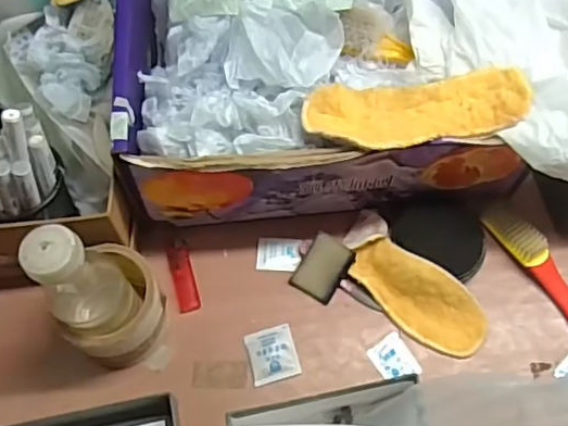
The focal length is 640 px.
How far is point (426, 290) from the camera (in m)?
0.617
